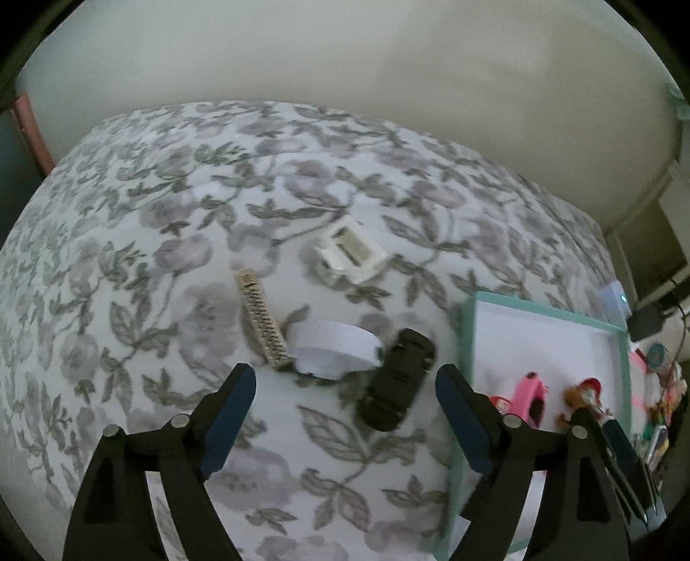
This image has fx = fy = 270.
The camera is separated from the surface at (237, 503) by 13.8 cm.
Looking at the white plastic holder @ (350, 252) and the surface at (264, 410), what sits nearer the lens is the surface at (264, 410).
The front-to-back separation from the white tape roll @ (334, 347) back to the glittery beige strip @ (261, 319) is 3.1 cm.
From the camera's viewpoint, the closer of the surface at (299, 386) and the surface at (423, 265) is the surface at (299, 386).
